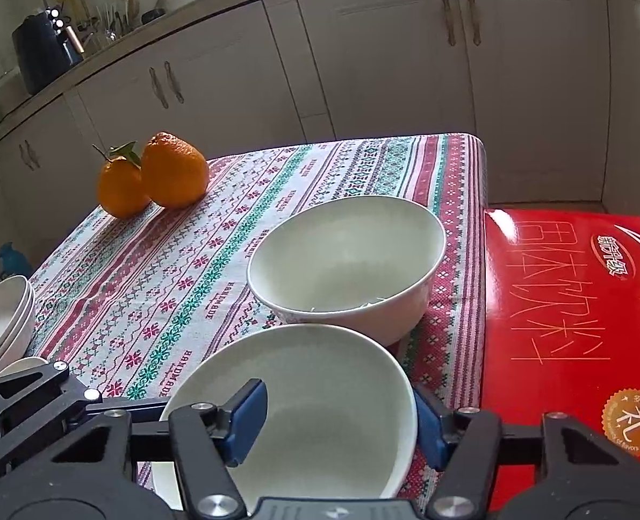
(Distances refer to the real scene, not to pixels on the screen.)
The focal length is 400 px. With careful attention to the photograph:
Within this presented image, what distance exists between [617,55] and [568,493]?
104.4cm

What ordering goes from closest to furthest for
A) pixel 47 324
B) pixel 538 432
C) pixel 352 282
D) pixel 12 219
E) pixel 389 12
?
pixel 538 432, pixel 352 282, pixel 47 324, pixel 389 12, pixel 12 219

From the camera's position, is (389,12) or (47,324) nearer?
(47,324)

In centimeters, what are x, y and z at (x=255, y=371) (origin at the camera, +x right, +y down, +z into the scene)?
(-2.8, 4.8, 16.7)

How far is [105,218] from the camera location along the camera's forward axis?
1.745 feet

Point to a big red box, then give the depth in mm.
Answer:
(619,332), 191 mm

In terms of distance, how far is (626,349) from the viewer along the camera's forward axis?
0.596 ft

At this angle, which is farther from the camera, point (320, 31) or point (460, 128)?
point (460, 128)

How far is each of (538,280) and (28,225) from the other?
7.157 ft

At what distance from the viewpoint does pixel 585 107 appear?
0.808 metres

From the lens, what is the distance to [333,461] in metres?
0.149

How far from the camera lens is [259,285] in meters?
0.222

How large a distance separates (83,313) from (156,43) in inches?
37.98

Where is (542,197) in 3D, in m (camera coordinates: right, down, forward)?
(0.628, -0.190, 1.009)

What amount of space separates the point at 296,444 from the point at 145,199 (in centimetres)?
43.5

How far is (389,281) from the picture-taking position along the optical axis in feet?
0.831

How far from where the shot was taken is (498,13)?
74.1cm

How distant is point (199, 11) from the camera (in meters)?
0.885
